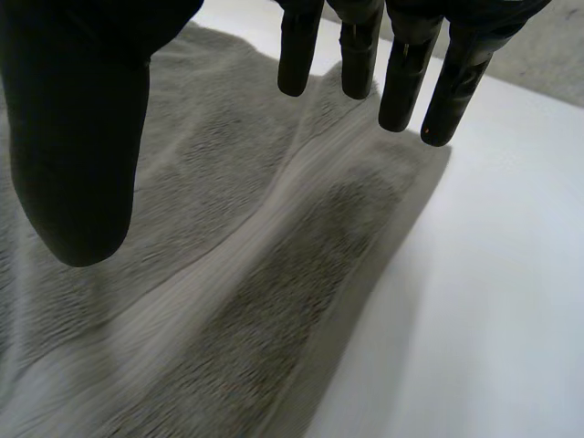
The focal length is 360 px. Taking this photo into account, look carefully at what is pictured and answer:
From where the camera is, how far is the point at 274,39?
1.739ft

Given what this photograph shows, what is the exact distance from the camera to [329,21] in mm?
643

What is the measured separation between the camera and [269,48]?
50.0cm

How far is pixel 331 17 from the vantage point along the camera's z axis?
645 millimetres

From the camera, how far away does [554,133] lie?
447 millimetres

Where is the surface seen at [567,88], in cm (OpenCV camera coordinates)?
(42.1, -19.2, 53.8)

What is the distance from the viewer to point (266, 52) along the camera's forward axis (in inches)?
19.30

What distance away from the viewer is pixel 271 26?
57.1 centimetres

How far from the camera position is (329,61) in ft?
1.69

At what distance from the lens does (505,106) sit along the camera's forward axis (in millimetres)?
492
